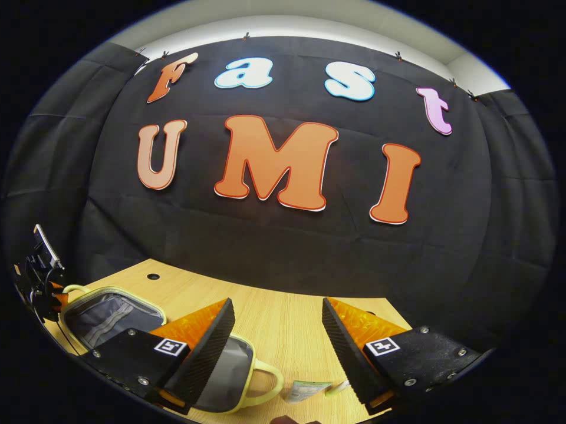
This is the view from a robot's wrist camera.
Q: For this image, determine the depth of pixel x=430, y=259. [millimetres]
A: 577 millimetres
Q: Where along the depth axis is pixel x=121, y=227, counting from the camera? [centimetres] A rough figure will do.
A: 68 centimetres
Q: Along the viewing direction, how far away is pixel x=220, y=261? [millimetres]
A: 660 millimetres
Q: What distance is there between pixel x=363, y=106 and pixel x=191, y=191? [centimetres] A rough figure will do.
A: 69 centimetres
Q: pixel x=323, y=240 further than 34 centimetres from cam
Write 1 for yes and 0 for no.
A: 1
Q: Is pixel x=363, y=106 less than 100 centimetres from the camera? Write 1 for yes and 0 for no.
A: 1
